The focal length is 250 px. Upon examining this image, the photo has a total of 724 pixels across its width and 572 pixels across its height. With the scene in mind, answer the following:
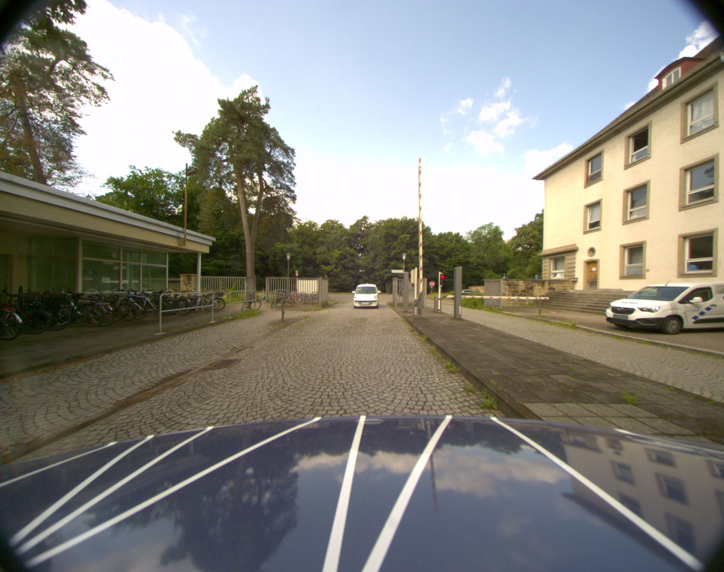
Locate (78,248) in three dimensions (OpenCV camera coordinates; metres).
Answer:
(-12.43, -1.73, 11.08)

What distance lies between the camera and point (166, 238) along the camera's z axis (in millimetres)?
10312

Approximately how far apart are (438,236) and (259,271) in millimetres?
47037

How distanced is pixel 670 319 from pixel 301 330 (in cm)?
1296

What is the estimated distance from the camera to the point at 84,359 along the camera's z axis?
5.36m

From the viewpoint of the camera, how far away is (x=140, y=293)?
11.4 metres

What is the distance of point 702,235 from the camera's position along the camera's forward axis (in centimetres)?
1227

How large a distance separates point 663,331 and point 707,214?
8675 millimetres

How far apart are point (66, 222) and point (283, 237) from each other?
27970 mm

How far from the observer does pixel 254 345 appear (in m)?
7.62

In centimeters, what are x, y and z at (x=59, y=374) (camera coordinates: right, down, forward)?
(-577, 162, 483)

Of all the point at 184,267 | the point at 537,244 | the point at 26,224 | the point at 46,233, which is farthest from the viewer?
the point at 537,244

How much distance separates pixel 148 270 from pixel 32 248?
337 centimetres

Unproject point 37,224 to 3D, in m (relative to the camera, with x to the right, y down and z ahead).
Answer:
(-8.16, -1.60, 6.36)

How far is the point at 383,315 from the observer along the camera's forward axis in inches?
555

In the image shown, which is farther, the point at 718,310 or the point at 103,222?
the point at 718,310

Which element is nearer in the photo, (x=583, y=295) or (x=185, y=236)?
(x=185, y=236)

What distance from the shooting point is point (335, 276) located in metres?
60.6

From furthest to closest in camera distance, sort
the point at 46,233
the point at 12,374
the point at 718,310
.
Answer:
the point at 718,310 → the point at 46,233 → the point at 12,374

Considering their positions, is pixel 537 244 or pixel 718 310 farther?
pixel 537 244

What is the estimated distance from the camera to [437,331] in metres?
8.32

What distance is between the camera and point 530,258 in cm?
4461

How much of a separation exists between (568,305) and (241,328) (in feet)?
64.2
